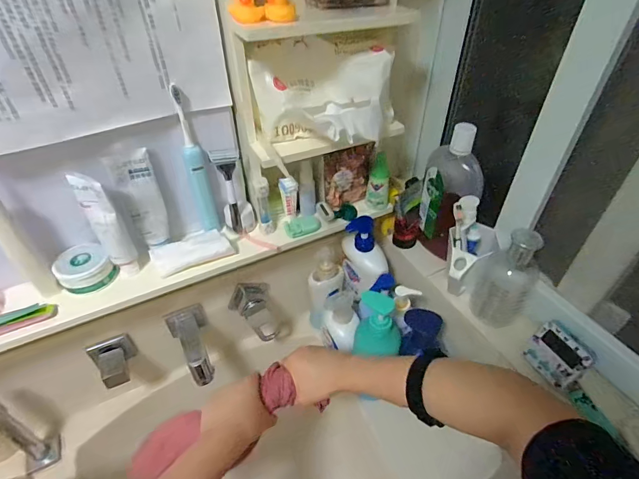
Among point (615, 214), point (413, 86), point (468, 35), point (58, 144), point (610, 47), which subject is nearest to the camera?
point (610, 47)

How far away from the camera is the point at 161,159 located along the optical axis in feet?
1.693

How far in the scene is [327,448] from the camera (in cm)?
72.3

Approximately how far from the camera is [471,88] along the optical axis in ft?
1.925

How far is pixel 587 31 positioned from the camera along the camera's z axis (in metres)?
0.385

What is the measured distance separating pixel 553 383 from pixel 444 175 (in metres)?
0.354

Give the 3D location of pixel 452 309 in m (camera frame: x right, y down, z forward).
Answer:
(0.231, 0.121, 0.624)

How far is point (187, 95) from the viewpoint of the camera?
479 millimetres

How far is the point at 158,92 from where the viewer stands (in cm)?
46.4

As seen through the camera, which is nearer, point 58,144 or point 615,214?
point 58,144

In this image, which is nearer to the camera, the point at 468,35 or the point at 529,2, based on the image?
the point at 529,2

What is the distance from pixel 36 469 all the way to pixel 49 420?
2.78 inches

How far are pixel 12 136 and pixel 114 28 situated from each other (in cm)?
15.6

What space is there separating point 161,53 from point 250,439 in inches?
17.72

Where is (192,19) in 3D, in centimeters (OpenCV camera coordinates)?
(-14.6, -25.6, 43.7)

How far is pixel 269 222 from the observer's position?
0.601 meters

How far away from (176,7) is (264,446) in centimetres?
73.4

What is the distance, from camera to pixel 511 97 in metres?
0.520

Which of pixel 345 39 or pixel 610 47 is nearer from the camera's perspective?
pixel 610 47

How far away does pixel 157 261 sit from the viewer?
1.799 feet

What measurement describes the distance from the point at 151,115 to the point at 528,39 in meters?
0.497

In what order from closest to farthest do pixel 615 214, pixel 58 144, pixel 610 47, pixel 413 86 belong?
pixel 610 47 → pixel 58 144 → pixel 615 214 → pixel 413 86

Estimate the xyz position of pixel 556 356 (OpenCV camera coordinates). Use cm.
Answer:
(33.1, 16.3, 49.4)
